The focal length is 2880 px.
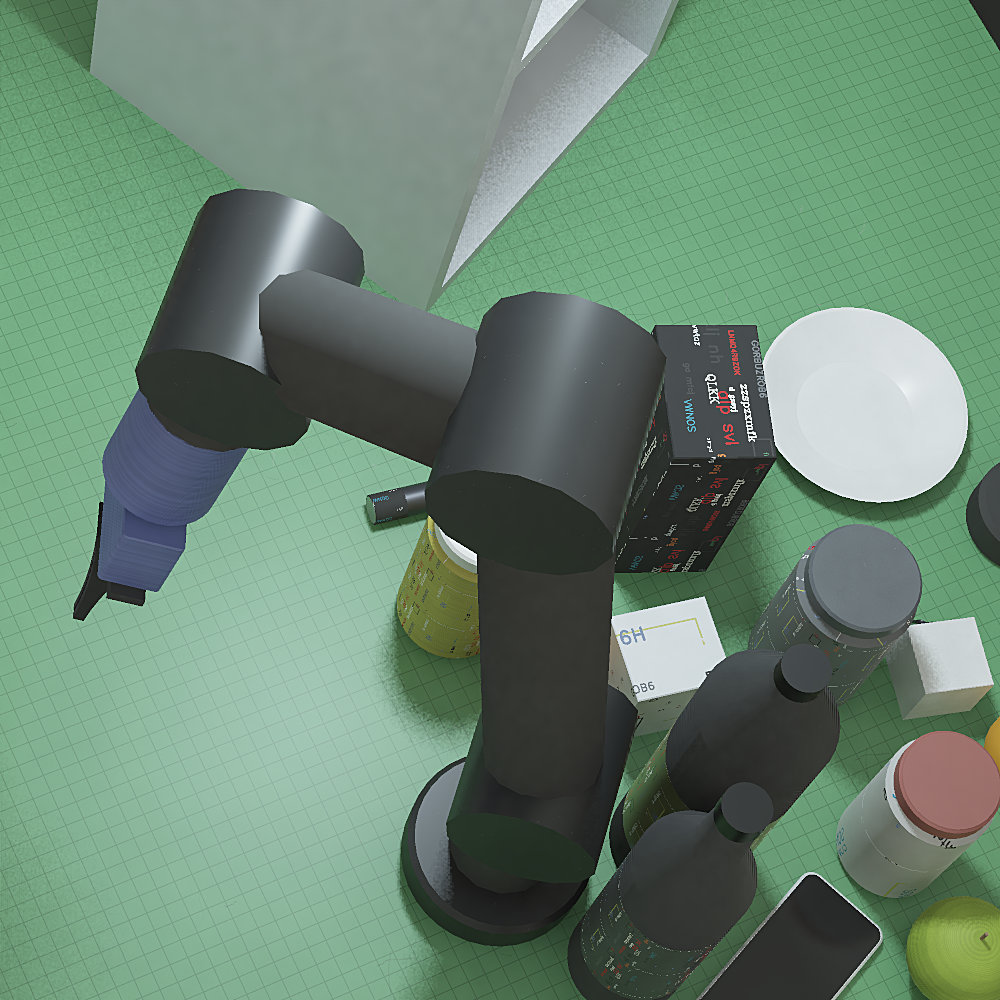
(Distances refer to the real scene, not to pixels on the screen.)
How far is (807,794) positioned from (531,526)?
64.6 cm

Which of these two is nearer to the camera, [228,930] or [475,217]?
[228,930]

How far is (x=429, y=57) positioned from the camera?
1806 millimetres

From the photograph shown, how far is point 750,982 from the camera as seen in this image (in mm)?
1872

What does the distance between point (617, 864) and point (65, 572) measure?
413 mm

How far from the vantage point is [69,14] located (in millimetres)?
2098

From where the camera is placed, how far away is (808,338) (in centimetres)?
208.1

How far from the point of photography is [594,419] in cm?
134.1

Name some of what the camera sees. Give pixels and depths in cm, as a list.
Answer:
- cube [939, 668]: 194.8 cm

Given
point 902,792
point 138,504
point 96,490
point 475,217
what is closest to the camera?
point 138,504

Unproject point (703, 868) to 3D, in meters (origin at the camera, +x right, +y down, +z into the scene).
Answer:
(0.117, 0.212, 1.655)

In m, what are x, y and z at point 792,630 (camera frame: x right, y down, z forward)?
(0.192, 0.086, 1.889)

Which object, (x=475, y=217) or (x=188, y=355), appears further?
(x=475, y=217)

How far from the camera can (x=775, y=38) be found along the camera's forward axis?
87.02 inches

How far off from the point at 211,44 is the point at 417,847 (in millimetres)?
561

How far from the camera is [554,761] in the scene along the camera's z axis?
5.372ft

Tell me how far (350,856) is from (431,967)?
89 millimetres

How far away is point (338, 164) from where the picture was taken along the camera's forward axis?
1964 mm
